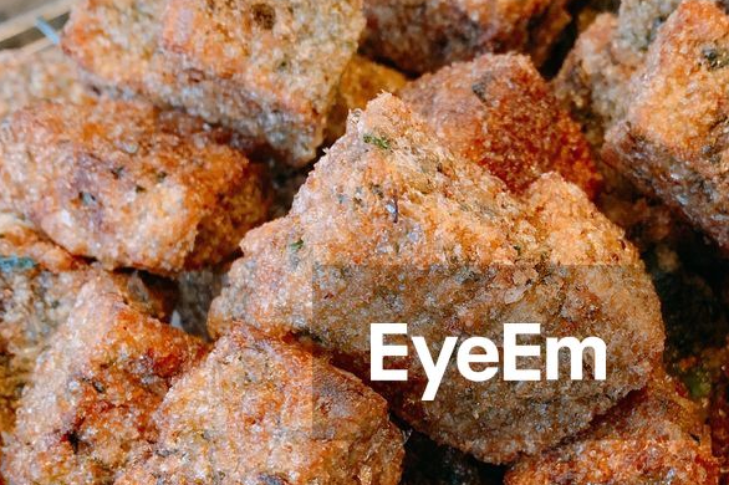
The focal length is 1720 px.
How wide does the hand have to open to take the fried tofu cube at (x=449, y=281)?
0.039 m.
